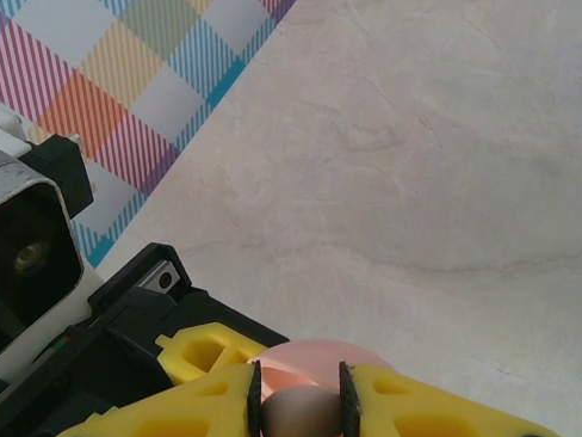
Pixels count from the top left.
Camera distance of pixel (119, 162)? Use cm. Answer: 68.7cm
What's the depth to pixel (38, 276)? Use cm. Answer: 11.7cm
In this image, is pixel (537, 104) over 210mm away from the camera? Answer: Yes
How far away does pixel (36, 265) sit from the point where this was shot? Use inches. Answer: 4.5in
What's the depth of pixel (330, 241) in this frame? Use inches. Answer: 17.5in
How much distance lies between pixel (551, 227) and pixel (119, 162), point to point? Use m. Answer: 0.569m
